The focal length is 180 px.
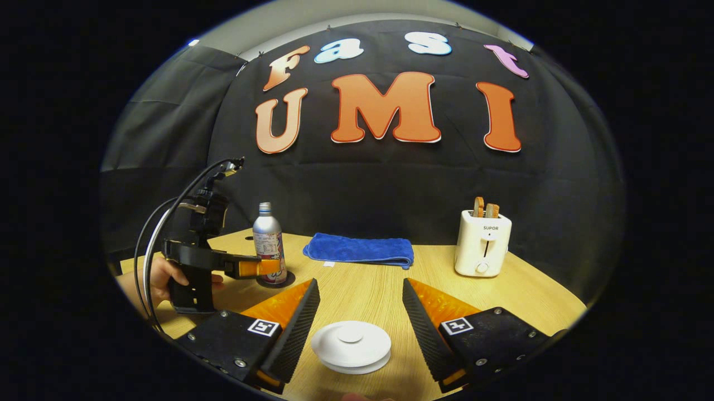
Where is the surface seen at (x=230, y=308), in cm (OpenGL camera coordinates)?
(-25.1, -23.1, -22.1)

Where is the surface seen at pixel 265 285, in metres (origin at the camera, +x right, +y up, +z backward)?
(-0.214, -0.210, -0.331)

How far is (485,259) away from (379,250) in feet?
0.99

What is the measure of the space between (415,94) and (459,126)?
0.18 meters

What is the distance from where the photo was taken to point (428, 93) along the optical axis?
1.437 ft

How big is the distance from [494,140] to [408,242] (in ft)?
1.60

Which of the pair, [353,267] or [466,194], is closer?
[353,267]

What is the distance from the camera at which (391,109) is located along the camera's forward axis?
49.0 centimetres

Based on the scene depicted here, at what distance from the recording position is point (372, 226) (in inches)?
23.79

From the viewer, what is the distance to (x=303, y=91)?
55.0 centimetres

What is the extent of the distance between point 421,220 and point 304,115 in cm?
59.8

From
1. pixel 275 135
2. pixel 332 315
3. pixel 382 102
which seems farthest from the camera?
pixel 275 135

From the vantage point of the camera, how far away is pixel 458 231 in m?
0.53

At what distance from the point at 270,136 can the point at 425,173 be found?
24.61 inches

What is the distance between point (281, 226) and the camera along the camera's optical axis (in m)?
0.71

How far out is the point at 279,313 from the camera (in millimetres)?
85

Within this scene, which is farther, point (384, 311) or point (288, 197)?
point (288, 197)

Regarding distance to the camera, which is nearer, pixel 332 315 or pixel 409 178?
pixel 332 315

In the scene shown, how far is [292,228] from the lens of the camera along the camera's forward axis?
69.2cm

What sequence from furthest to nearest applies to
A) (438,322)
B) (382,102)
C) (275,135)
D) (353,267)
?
(275,135) > (382,102) > (353,267) > (438,322)

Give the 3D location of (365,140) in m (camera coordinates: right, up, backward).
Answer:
(0.024, 0.238, -0.537)

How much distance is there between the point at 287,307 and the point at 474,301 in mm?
353

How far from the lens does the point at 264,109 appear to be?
2.026ft
